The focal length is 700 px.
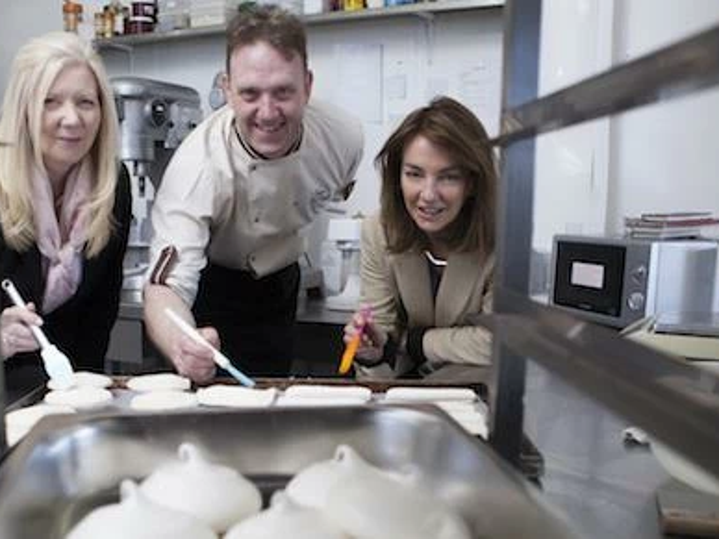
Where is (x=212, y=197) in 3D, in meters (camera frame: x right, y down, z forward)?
(-0.39, -0.19, 1.82)

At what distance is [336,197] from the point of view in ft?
7.91

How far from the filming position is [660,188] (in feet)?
8.64

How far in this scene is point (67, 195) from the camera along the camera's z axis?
179 cm

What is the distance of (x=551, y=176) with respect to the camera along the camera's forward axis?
2.57 meters

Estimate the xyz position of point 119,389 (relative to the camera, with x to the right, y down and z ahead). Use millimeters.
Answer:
(-489, 246, 1384)

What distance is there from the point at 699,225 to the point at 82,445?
1.96m

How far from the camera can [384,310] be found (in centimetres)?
189

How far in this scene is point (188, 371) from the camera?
1479mm

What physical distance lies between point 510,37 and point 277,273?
1642 millimetres

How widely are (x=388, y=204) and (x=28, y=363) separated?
3.21 feet

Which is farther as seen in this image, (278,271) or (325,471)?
(278,271)

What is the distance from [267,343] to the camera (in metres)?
2.22

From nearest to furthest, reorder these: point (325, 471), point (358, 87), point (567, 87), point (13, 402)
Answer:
point (567, 87) → point (325, 471) → point (13, 402) → point (358, 87)

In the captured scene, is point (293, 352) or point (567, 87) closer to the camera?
point (567, 87)

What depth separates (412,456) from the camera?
2.20ft

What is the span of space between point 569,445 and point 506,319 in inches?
19.6

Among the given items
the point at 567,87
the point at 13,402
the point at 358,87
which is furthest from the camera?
the point at 358,87

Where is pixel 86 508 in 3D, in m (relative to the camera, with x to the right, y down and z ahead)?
(-0.24, 0.21, 0.59)

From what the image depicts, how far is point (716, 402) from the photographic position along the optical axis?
34 cm

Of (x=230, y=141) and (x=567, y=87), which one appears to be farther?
(x=230, y=141)

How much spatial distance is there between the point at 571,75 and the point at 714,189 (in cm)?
64

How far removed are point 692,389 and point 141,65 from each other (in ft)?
10.8
